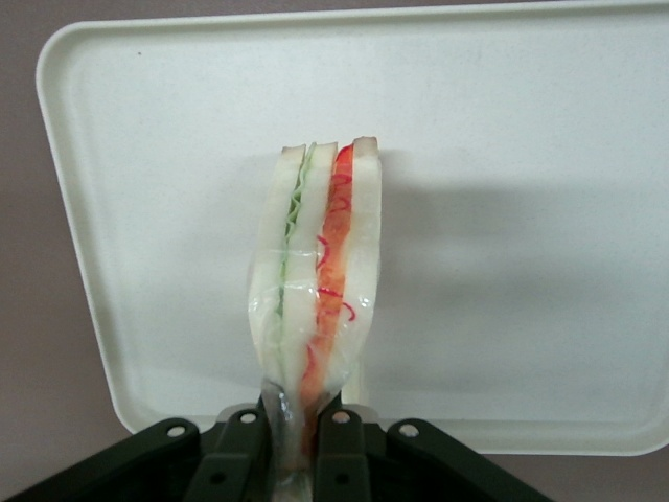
**is the sandwich at (319, 281) closer than 6.9 cm to the camera**
no

**Tell me the distance between the camera and the spot at (614, 21).**
19.9 cm

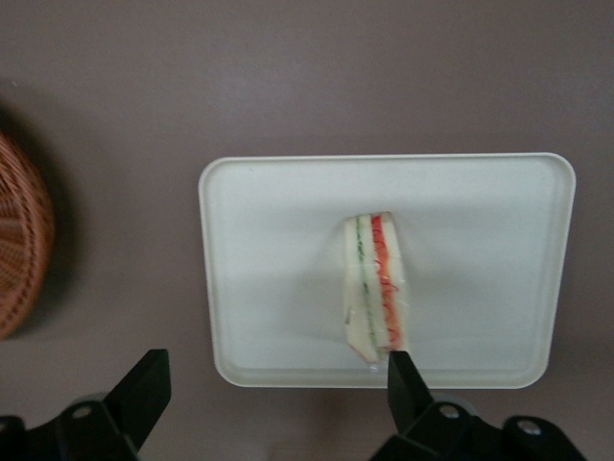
**is the tray at (270, 288) closer than 80 cm to the camera**
yes

**Tell me the distance between the camera and the spot at (316, 14).**
34.8 cm

